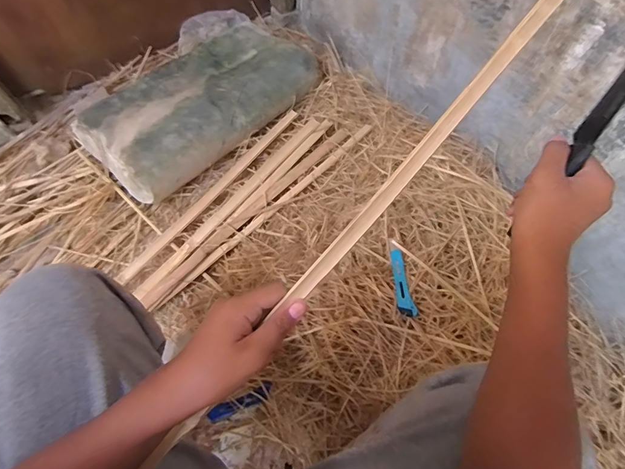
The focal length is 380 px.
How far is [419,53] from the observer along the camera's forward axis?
2.766 ft

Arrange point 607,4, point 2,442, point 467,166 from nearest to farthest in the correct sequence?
point 2,442, point 607,4, point 467,166

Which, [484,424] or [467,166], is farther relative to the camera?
[467,166]

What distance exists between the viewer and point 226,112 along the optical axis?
0.932m

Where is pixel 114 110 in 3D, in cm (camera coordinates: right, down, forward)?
(-50.3, -31.6, 95.4)

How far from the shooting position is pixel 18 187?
940mm

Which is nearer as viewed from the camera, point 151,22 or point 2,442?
point 2,442

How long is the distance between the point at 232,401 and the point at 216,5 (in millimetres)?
1138

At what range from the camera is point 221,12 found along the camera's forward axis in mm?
1180

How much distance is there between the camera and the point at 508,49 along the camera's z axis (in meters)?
0.337

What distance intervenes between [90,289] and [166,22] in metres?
1.017

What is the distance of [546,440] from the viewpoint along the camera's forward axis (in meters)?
0.286

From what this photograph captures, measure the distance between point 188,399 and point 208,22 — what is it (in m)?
1.198

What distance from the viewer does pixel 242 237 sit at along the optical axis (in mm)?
871

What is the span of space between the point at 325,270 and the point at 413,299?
17.22 inches

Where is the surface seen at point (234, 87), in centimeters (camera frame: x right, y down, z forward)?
(-20.1, -37.8, 96.9)

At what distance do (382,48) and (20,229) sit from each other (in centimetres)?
98.2

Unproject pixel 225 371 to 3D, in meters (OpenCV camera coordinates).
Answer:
(-0.072, 0.113, 0.310)

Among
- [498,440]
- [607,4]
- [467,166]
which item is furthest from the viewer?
[467,166]

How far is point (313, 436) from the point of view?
72.1cm

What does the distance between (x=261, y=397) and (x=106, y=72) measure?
105.1 centimetres

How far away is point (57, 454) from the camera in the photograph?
0.319m

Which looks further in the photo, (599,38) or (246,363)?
(599,38)
